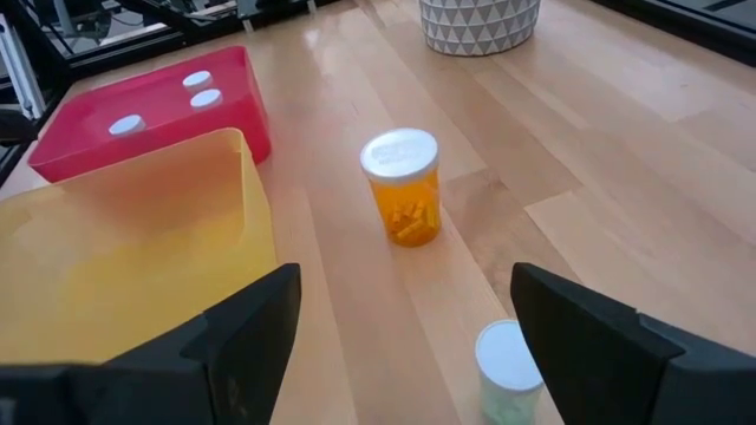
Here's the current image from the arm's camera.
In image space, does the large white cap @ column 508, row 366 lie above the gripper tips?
No.
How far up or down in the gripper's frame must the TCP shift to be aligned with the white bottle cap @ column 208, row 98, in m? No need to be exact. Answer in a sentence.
The up/down offset of the white bottle cap @ column 208, row 98 from the tool axis, in the gripper's frame, is 0.03 m up.
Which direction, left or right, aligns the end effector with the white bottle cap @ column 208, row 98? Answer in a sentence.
For alignment with the white bottle cap @ column 208, row 98, the direction of travel is left.
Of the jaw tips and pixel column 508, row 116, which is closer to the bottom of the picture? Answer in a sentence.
The jaw tips are closer to the bottom edge than pixel column 508, row 116.
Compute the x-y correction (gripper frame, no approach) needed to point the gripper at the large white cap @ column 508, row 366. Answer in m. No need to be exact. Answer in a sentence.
In the tool frame, pointing the fingers straight at the large white cap @ column 508, row 366 calls for a shift of 0.03 m to the right and 0.04 m down.
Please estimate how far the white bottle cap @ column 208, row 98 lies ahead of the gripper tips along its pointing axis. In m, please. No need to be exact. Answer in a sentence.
Counting only the direction the gripper points, the white bottle cap @ column 208, row 98 is ahead of the jaw tips by 0.24 m.
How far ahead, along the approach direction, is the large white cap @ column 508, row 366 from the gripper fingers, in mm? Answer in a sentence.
Along where the gripper points, the separation between its tips and the large white cap @ column 508, row 366 is 7 mm.
